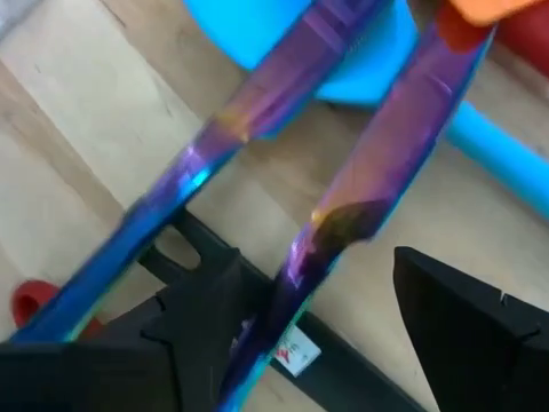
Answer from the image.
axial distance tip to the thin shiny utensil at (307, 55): 3 cm
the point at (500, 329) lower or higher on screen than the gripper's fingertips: lower
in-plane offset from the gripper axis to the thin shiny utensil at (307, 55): 1 cm left / 6 cm up
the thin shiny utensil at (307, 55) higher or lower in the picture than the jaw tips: higher
